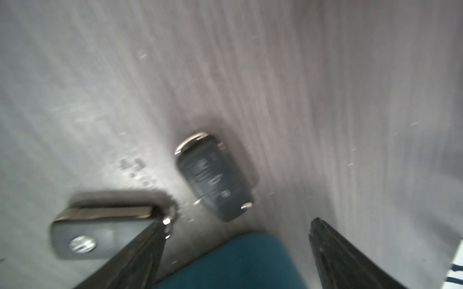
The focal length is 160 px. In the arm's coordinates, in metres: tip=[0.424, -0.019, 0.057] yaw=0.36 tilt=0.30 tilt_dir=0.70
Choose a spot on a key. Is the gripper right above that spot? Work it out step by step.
Key: pixel (215, 175)
Spot straight below the gripper: (225, 201)
Offset right in the picture ≈ -0.006 m
Offset up in the picture ≈ 0.020 m
Picture right, in the arm's axes = (cos(yaw), sin(yaw)) = (cos(0.36), sin(0.36)) = (0.936, 0.352)
Picture up, in the arm's axes = (-sin(yaw), cos(yaw)) = (-0.352, 0.936)
Move = offset right × picture right + offset up × picture up = -0.006 × (0.936, 0.352) + 0.020 × (-0.352, 0.936) = (-0.013, 0.017) m
New position = tip + move = (0.424, -0.019) + (-0.013, 0.017) = (0.411, -0.002) m
Length of the move = √((-0.013)² + 0.017²) = 0.021 m
Lined up (within 0.02 m)? 0.021 ≥ 0.02, so no
